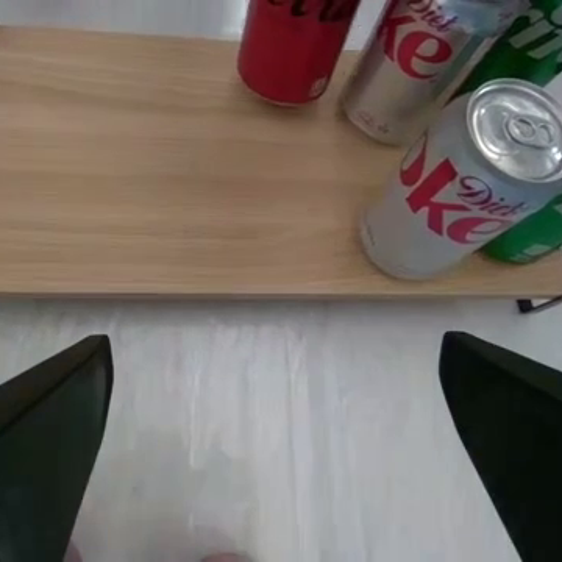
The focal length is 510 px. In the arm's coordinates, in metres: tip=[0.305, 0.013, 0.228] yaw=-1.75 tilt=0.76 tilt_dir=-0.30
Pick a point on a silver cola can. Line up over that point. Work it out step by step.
Silver cola can: at (487, 164)
Spot straight below the gripper: (205, 445)
Gap right in the image ≈ 0.109 m
Gap up in the image ≈ 0.103 m
Image right, in the arm's axes = (cos(yaw), sin(yaw)) = (cos(-1.75), sin(-1.75)) = (-0.178, -0.984)
Image up, in the arm's axes = (-sin(yaw), cos(yaw)) = (0.984, -0.178)
Move = gap right · image right + gap up · image up = 0.109 · (-0.178, -0.984) + 0.103 · (0.984, -0.178) = (0.082, -0.126) m
Goal = tip + move = (0.305, 0.013) + (0.082, -0.126) = (0.387, -0.113) m
Length of the move = √(0.082² + (-0.126)²) = 0.150 m
Lined up to begin with (within 0.02 m)? 0.150 ≥ 0.02, so no
